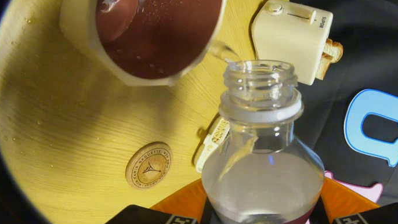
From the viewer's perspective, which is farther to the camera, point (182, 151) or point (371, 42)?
point (371, 42)

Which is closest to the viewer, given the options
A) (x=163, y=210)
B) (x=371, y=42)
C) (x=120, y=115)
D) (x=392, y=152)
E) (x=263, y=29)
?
(x=163, y=210)

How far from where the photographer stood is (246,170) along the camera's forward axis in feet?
0.271

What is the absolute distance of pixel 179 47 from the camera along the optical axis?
105 mm

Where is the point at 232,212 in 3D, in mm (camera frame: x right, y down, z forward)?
(11, 57, 82)

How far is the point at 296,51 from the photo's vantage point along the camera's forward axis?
0.327m

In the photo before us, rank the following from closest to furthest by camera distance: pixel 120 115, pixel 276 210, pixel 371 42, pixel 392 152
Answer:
pixel 276 210 → pixel 120 115 → pixel 392 152 → pixel 371 42

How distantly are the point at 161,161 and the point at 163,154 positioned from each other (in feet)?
0.044

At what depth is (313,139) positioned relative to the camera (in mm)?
561

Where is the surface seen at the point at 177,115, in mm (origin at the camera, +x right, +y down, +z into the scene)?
(-33, 7, 290)

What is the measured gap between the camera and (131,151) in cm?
22.9

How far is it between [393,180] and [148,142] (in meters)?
0.814

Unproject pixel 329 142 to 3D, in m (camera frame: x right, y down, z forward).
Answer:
(0.435, 0.135, 0.534)

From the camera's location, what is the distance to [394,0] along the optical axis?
408mm

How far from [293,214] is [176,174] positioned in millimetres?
286

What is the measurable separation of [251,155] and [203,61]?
9.45 inches

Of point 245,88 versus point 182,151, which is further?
point 182,151

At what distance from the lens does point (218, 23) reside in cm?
9.5

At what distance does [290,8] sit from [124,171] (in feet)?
1.426

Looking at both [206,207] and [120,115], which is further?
[120,115]

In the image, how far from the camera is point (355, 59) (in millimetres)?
537

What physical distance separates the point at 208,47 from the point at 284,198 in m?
0.094

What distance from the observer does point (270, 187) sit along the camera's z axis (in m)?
0.076
